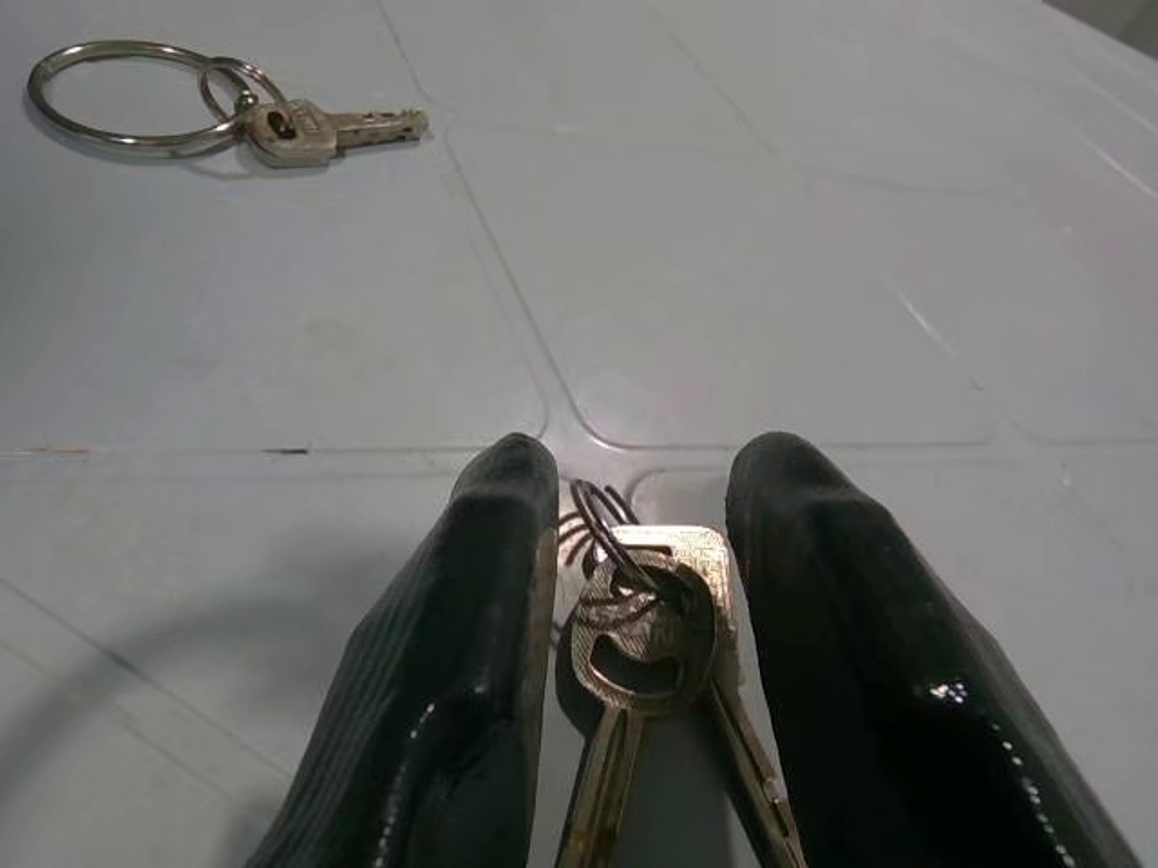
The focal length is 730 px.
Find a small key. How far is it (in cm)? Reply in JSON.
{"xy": [299, 136], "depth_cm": 16.1}
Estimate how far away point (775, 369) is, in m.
0.169
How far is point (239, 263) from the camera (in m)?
0.142
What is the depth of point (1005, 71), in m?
0.376
